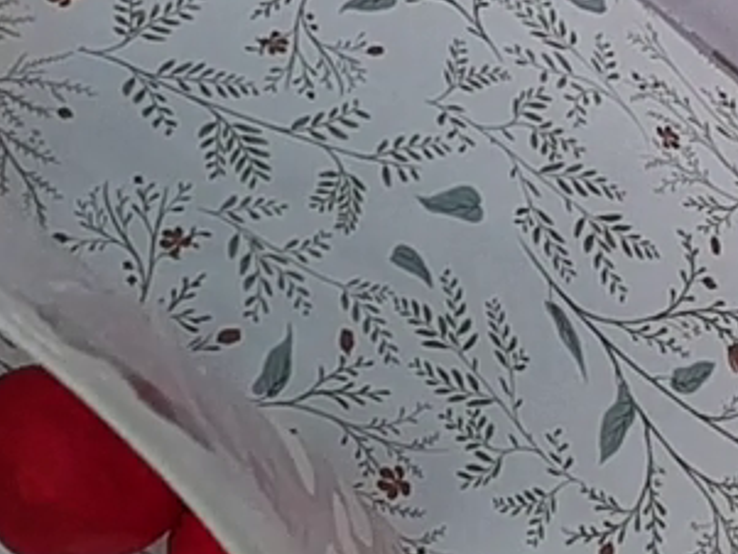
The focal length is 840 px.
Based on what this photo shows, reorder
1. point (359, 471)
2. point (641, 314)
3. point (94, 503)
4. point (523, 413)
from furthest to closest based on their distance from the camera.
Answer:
point (641, 314)
point (523, 413)
point (359, 471)
point (94, 503)

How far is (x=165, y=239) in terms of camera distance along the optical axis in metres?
0.350

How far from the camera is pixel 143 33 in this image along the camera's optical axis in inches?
14.88

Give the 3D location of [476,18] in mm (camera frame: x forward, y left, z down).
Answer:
(433, -58, -139)

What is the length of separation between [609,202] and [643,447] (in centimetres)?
12.6

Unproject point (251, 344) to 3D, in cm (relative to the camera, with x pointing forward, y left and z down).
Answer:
(34.6, 4.9, 2.8)

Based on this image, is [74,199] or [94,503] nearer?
[94,503]

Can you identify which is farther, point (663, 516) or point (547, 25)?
point (547, 25)

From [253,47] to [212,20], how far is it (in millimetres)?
25

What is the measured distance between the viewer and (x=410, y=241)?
0.380 m

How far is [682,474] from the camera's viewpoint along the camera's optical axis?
1.251 ft

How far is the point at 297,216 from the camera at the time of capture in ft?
1.213

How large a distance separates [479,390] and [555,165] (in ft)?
0.414

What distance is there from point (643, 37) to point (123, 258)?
32.1 cm

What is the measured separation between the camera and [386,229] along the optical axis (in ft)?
1.242

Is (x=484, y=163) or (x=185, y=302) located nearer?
(x=185, y=302)

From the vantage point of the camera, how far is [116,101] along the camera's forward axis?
1.193 feet

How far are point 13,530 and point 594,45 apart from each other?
383mm

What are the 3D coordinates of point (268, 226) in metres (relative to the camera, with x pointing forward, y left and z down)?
(0.364, 0.044, -0.022)

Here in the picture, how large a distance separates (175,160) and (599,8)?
0.265 meters

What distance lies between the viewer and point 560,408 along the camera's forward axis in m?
0.375

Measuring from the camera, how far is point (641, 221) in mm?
420

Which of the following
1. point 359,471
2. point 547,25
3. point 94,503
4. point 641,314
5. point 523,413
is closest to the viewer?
point 94,503
